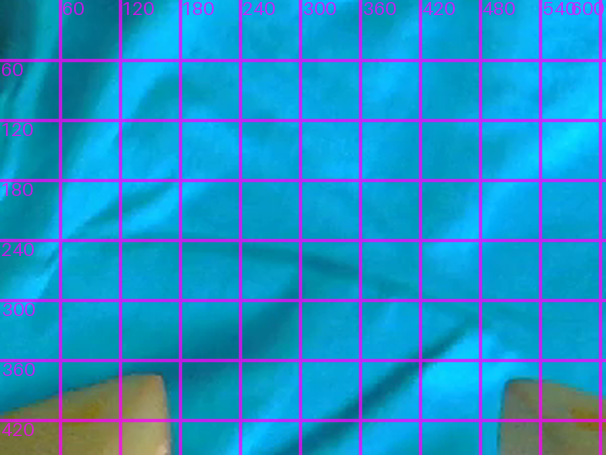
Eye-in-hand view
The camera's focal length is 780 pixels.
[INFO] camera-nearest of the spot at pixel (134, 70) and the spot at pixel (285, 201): The spot at pixel (134, 70).
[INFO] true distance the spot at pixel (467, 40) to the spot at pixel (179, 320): 8.1 centimeters.
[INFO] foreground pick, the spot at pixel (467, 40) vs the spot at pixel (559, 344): The spot at pixel (467, 40).
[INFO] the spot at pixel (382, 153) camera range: 15.8 centimeters.
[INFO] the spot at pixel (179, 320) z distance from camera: 15.9 centimeters.
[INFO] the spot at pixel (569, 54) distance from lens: 16.0 centimeters.
